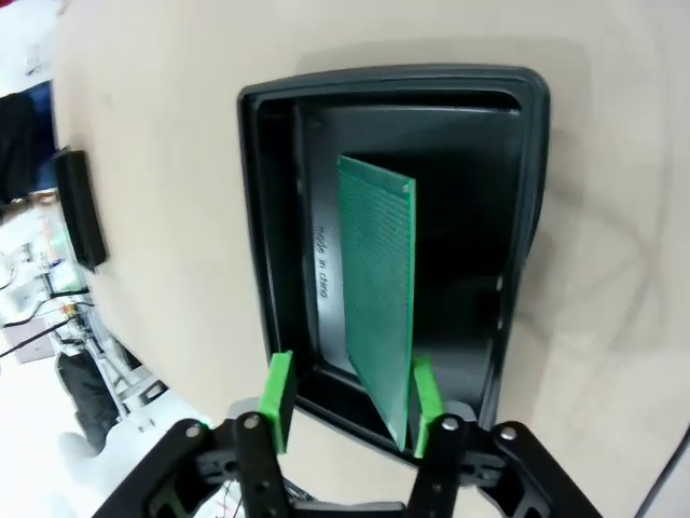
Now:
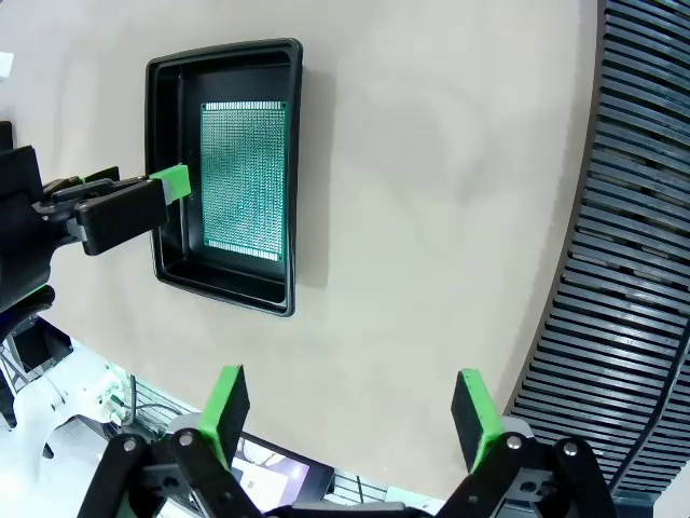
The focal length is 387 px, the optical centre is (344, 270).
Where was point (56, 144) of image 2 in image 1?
[134, 185]
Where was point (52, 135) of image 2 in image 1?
[128, 174]
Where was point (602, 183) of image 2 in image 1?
out of view
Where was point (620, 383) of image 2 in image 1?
out of view
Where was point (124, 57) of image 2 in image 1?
[204, 78]
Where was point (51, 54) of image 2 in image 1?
[114, 73]
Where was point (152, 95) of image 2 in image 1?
[251, 146]
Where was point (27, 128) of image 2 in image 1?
[101, 161]
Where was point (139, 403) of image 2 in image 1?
hidden
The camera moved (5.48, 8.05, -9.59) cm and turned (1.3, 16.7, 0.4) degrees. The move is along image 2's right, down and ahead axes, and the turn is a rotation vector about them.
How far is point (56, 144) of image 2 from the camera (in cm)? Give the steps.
In image 1: (134, 185)
Lens distortion: too large to triangulate
Depth ≈ 36.9 cm
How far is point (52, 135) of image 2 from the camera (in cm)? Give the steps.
In image 1: (128, 174)
Lens distortion: too large to triangulate
Depth ≈ 36.9 cm
